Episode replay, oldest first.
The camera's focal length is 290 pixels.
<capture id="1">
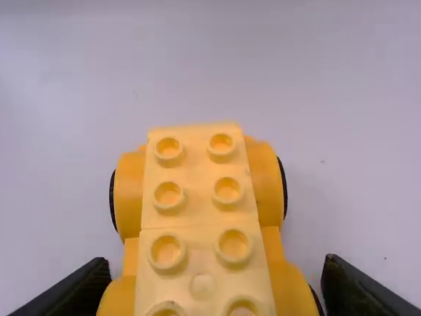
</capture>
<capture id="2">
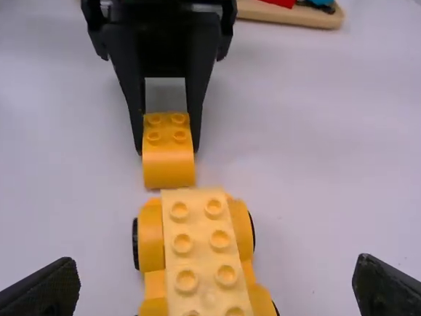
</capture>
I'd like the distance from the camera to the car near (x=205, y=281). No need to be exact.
111 mm.
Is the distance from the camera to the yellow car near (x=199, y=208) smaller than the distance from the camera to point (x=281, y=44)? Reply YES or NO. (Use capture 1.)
YES.
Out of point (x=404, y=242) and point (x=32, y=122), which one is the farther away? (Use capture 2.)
Point (x=32, y=122).
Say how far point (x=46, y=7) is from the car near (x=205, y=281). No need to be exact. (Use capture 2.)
402 mm.
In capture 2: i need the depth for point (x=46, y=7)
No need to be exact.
363 mm.
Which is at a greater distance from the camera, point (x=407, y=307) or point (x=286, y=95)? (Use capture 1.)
Point (x=286, y=95).
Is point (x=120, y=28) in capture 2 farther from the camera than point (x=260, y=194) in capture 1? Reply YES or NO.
YES.
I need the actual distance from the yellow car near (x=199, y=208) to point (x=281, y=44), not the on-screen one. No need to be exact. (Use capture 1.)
161 mm.
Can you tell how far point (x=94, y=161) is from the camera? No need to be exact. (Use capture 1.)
139 mm.
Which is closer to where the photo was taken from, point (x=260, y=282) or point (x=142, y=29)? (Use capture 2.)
Point (x=260, y=282).
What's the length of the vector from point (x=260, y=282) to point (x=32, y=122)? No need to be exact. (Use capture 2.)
201 mm.
